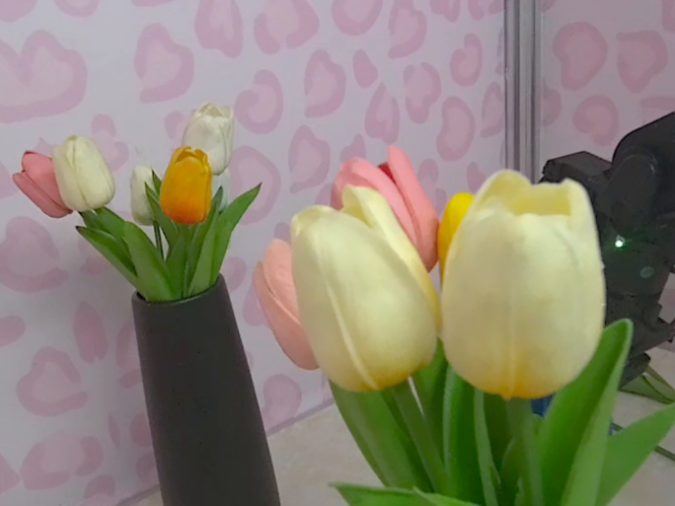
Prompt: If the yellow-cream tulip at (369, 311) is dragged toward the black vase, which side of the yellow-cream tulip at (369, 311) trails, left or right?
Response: right

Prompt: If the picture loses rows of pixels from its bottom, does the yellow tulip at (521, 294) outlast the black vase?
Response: yes

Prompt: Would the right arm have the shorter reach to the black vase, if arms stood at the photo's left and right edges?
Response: no

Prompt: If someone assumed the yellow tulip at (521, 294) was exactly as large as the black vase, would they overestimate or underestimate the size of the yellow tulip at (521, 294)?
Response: overestimate

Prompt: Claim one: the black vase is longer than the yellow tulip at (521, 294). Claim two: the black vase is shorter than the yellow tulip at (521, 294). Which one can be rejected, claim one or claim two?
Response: claim two

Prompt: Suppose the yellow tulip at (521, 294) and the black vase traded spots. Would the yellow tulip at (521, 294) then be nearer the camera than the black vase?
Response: no

